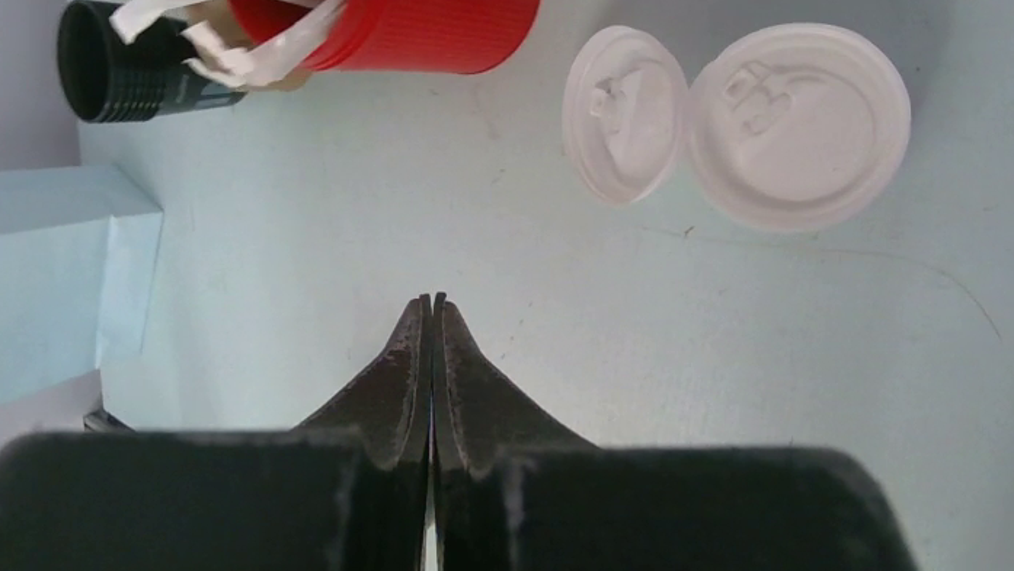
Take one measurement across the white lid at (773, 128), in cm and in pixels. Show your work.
Actual size ≈ 16.5 cm
Edge pixels: (563, 128), (909, 128)
Size in the image = 909 - 563 = 346 px
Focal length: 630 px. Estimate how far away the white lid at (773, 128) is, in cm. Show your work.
Depth = focal length × actual size / size in the image = 630 × 16.5 / 346 = 30.0 cm
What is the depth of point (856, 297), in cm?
30.5
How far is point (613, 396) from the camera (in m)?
0.39
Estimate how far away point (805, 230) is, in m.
0.29
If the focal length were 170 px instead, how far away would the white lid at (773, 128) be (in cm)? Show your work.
Depth = focal length × actual size / size in the image = 170 × 16.5 / 346 = 8.1 cm
